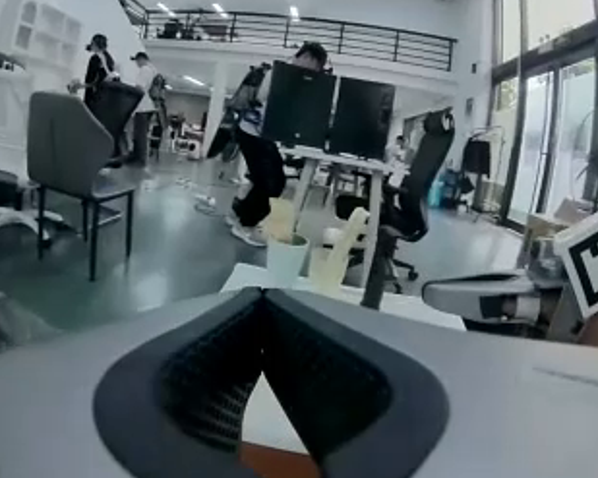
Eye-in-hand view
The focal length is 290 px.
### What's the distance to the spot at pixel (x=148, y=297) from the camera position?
1.22 m

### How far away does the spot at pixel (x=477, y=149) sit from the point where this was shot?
4.41 m

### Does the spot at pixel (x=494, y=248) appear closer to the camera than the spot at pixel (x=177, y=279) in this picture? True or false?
False

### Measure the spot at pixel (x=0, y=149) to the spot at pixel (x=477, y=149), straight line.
5.71 m

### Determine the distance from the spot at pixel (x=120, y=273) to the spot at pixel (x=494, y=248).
3.46 m

